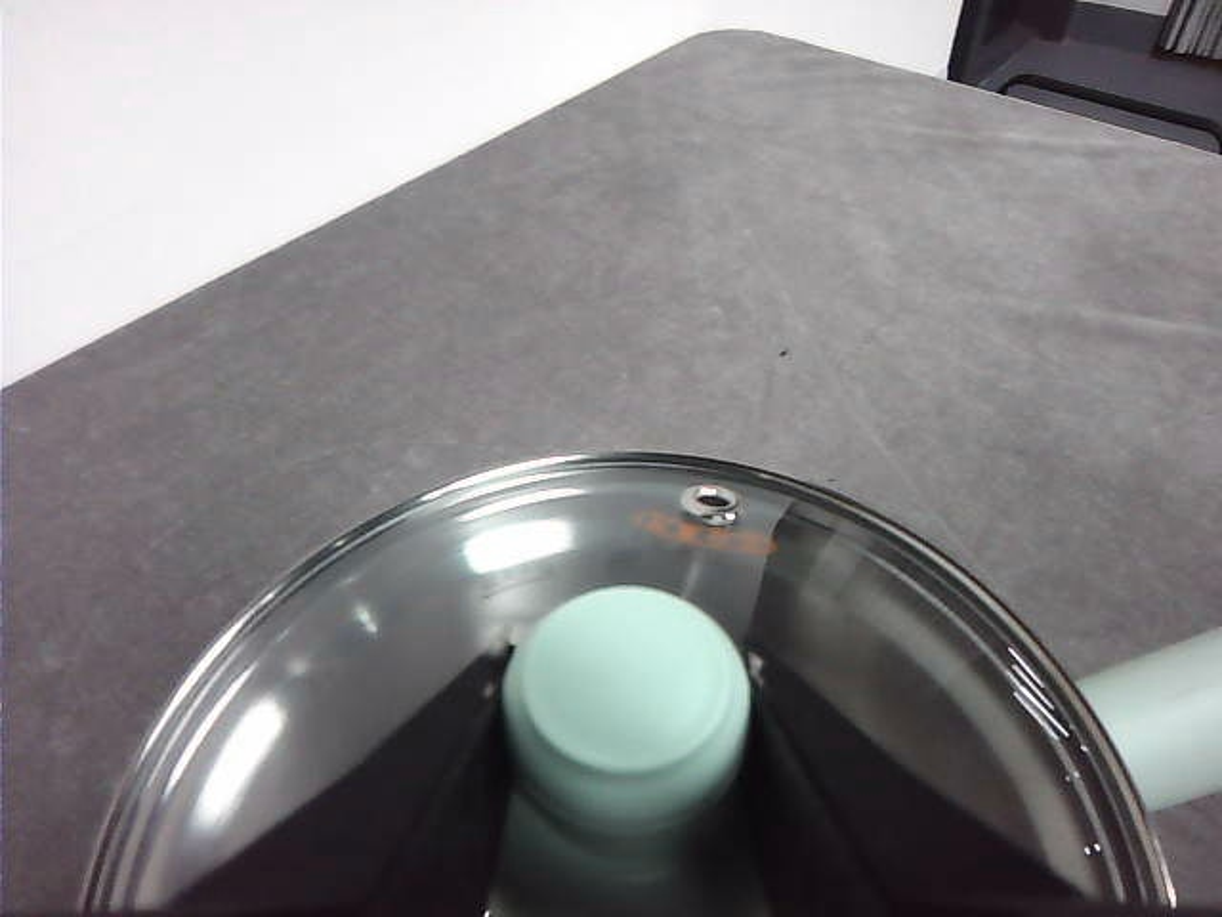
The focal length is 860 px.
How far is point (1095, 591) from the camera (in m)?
0.34
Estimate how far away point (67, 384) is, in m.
0.43
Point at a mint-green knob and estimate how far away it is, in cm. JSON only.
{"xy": [625, 688], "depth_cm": 10.3}
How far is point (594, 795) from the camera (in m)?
0.10
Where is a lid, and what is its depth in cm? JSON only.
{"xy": [842, 610], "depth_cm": 16.6}
